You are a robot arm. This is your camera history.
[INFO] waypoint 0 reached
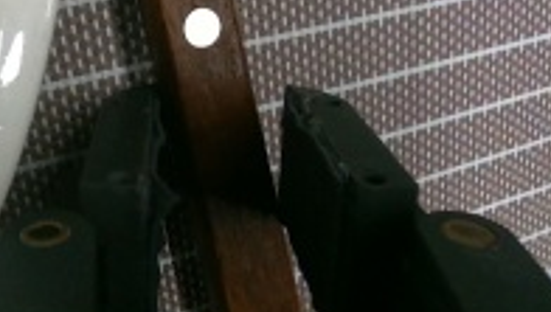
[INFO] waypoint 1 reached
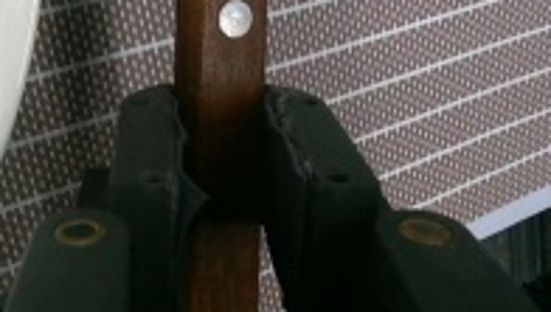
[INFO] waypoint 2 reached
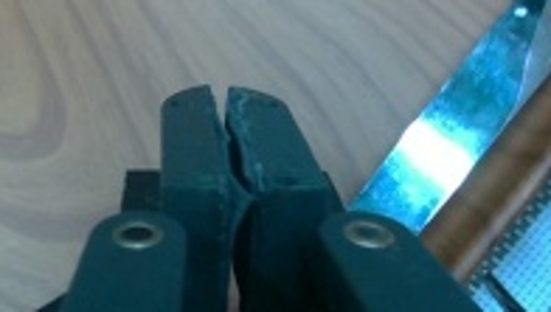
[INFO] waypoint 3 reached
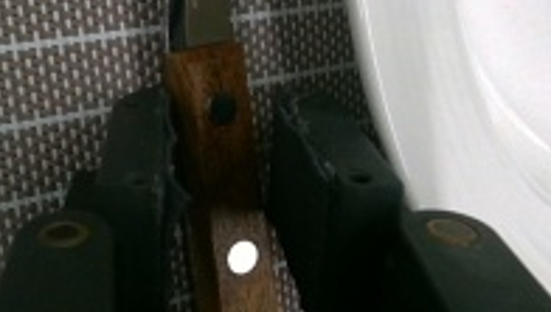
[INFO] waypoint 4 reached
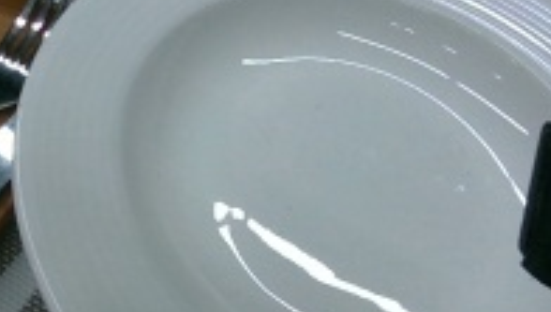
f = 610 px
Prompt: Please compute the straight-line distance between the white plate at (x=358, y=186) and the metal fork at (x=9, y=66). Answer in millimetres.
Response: 127 mm.

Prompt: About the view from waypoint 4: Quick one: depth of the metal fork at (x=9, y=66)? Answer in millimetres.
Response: 203 mm.

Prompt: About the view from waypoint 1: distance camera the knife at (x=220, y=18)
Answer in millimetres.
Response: 87 mm.

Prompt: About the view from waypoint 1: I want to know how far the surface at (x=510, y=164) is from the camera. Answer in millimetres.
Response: 202 mm.

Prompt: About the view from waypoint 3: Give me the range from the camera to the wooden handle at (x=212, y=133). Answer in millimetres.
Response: 87 mm.

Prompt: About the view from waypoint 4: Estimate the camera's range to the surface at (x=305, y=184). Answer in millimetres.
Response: 207 mm.

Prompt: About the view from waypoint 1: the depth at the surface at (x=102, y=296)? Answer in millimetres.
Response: 59 mm.

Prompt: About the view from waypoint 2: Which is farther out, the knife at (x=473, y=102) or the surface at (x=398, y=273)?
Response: The knife at (x=473, y=102).

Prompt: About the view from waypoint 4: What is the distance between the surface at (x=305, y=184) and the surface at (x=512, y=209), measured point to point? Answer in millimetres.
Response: 67 mm.

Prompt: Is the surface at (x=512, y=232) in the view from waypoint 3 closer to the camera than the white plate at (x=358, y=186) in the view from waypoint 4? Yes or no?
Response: Yes.

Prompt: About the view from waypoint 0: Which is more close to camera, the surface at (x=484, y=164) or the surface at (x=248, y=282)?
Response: The surface at (x=248, y=282).

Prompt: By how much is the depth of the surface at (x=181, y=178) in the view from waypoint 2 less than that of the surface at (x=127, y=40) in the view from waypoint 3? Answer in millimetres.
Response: 26 mm.

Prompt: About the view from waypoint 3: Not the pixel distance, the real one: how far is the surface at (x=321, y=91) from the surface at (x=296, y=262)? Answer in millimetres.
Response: 51 mm.

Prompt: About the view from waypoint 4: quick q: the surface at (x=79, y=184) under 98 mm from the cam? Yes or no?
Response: No.

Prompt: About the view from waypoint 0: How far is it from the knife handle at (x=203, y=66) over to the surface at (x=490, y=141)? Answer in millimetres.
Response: 85 mm.

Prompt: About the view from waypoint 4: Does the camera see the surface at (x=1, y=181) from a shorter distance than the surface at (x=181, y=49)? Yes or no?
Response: Yes.

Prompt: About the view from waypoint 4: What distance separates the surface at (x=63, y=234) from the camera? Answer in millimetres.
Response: 148 mm.

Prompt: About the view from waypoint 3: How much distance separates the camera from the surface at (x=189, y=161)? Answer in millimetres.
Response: 89 mm.

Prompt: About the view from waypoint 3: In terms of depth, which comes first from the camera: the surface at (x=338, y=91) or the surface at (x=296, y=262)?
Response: The surface at (x=296, y=262).

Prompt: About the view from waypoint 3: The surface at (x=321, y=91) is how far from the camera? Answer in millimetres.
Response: 127 mm.

